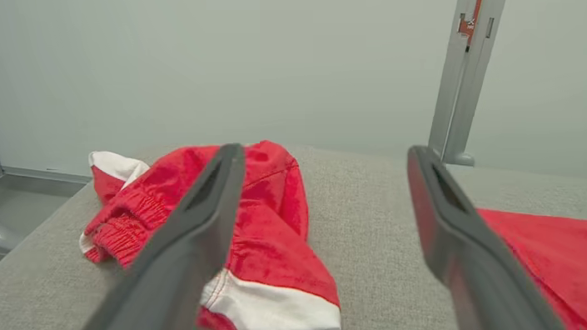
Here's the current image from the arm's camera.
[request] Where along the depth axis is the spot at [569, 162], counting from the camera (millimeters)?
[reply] ~759 mm
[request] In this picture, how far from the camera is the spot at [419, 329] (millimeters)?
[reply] ~275 mm
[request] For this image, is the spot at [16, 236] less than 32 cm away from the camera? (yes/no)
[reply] no
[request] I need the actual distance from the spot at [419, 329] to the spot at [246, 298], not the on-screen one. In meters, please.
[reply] ~0.12 m
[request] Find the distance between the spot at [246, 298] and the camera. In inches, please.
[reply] ~9 in
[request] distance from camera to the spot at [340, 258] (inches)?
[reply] ~13 in
